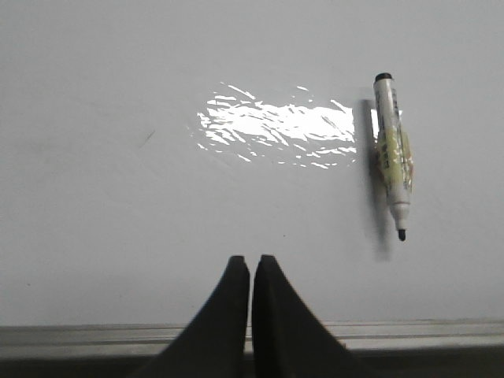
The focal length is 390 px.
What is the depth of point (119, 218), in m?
0.264
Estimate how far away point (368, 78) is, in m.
0.337
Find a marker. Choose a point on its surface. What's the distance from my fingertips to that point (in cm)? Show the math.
Where the fingertips would meet: at (251, 283), depth ≈ 11.6 cm
Marker: at (396, 163), depth ≈ 27.0 cm
Forward = object depth - fingertip depth = 27.0 - 11.6 = 15.4 cm
Right of the fingertips ≈ 10.0 cm
Down from the fingertips ≈ -4.0 cm
Distance = sqrt(forward^2 + right^2 + down^2) = sqrt(15.4^2 + 10.0^2 + (-4.0)^2) = 18.8 cm
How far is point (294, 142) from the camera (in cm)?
30.5
